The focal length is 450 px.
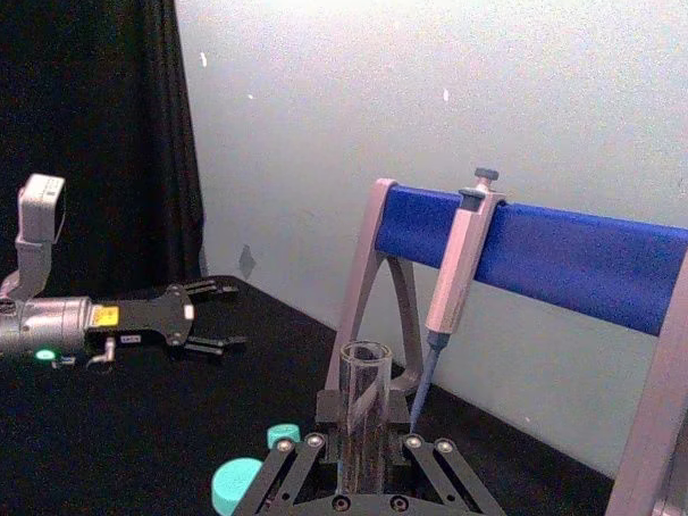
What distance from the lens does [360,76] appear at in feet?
1.98

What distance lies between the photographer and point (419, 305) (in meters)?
0.59

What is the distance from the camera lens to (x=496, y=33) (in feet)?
1.48

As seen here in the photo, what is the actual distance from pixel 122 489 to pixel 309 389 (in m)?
0.24

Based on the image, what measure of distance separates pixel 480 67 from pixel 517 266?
24.0cm

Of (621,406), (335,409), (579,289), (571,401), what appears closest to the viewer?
(335,409)

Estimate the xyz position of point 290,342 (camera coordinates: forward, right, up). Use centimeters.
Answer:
(69.8, -8.4, -13.2)

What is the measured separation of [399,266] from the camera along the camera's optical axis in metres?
0.50

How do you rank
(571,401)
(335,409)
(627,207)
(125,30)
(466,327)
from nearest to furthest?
(335,409) → (627,207) → (571,401) → (466,327) → (125,30)

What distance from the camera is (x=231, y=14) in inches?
31.88

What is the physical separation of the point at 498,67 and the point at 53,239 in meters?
0.44

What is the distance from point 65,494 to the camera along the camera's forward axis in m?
0.40

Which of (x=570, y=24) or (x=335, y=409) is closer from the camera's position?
(x=335, y=409)

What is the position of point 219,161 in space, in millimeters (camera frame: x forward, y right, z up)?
(950, -264, 204)

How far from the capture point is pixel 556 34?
408 millimetres

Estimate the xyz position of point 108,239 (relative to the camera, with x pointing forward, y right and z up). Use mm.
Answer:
(1002, -533, 42)

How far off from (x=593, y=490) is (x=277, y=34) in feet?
2.42

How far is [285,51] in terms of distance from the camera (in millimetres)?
713

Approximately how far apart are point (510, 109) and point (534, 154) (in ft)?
0.17

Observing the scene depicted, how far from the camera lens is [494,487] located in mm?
423

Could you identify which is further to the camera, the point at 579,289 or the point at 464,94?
the point at 464,94

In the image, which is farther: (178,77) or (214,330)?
(178,77)

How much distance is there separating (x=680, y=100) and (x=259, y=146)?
0.64 m
